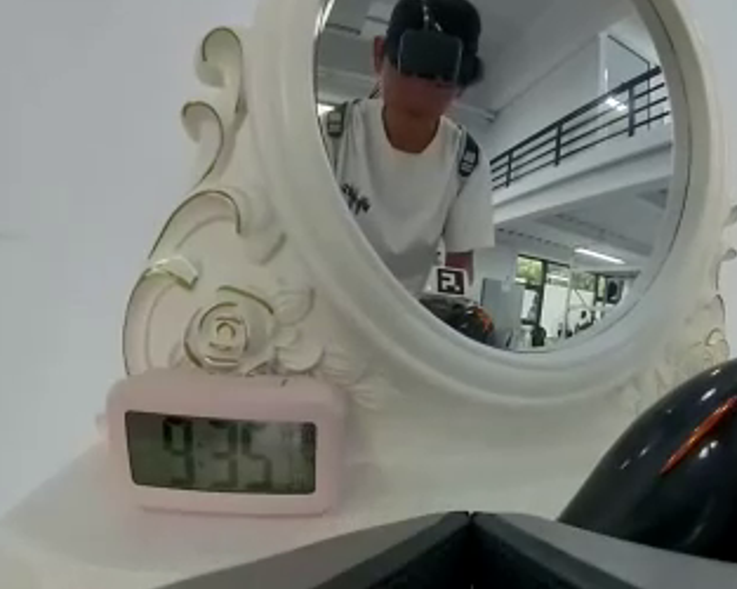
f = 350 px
What's the as-the-crow-flies distance from pixel 154,361 to pixel 286,389 in cm? Answer in JSON.
Answer: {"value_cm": 11.6}
What is the distance between the camera and pixel 455,432 in cm? Answer in JSON.
Answer: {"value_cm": 28.4}
In the actual world, pixel 455,432 is how far from pixel 413,375 in cm? Answer in JSON.
Answer: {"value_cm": 6.8}
In terms of depth, which comes first from the camera: pixel 154,361 or pixel 286,389? Answer in JSON.
Answer: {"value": "pixel 286,389"}
Estimate the distance from the camera to pixel 323,199. (in cm) Answer in JSON.
Answer: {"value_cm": 26.2}
